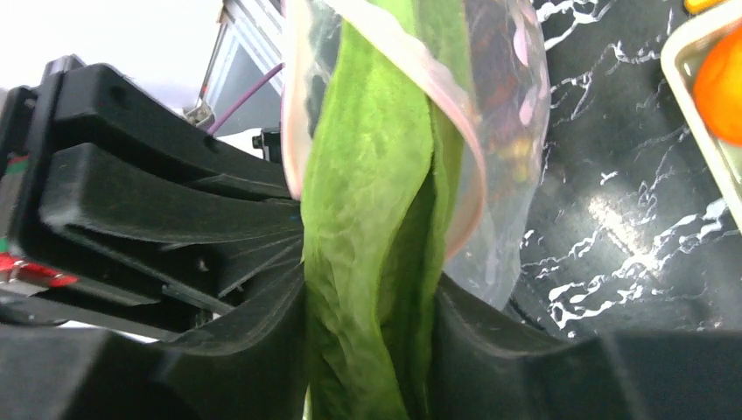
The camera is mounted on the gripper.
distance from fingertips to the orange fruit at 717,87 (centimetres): 25.1
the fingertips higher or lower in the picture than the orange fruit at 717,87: lower
